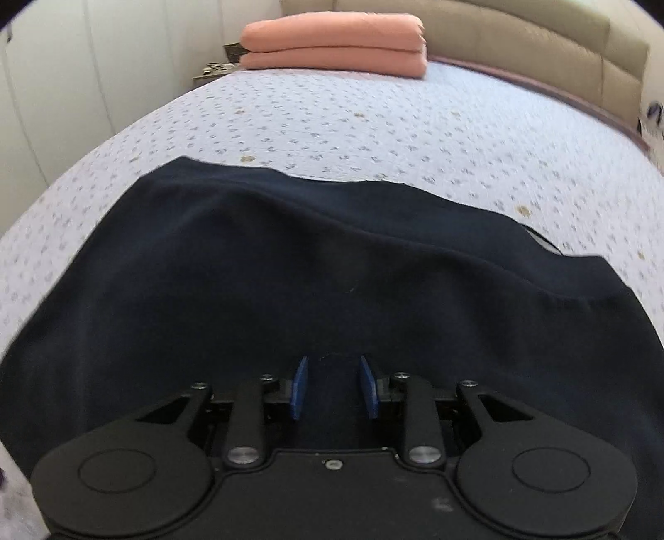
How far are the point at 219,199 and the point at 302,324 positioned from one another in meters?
0.100

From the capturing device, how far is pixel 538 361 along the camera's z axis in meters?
0.135

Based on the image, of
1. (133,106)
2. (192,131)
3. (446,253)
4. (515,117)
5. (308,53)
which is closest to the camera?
(446,253)

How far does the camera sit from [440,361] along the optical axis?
136mm

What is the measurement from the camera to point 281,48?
772 millimetres

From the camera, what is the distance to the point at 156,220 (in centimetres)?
19.3

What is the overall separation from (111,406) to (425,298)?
0.571 feet

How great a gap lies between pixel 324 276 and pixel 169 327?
0.287 feet

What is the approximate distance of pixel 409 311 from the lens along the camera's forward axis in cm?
15.1

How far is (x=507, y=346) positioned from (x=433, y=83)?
2.956 ft

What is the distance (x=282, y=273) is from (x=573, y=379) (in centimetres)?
17.4

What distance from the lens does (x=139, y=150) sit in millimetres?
432

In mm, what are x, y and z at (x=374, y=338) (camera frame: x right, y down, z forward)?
(18, 23, 146)

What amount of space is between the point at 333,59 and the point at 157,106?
1057 mm

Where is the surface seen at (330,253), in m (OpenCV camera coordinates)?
(-0.004, -0.020, 0.169)

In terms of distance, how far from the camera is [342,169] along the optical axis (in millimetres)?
365

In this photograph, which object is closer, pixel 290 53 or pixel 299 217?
pixel 299 217

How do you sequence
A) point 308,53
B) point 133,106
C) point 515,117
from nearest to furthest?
point 515,117 < point 308,53 < point 133,106

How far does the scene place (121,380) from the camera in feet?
0.416

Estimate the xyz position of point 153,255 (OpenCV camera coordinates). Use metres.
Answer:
(-0.113, -0.021, 0.165)

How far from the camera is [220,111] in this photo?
0.538 metres

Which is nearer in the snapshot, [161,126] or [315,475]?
[315,475]

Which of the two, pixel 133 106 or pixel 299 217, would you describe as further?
pixel 133 106
